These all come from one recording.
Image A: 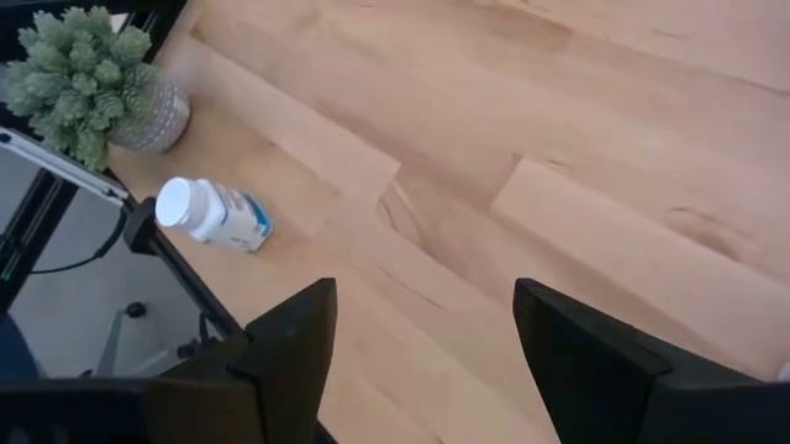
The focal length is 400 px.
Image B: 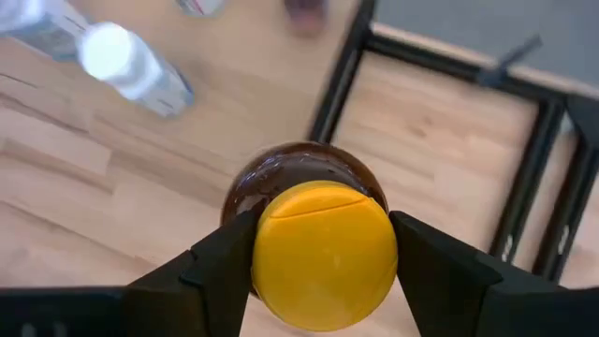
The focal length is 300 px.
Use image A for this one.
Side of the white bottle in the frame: left.
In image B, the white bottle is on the left.
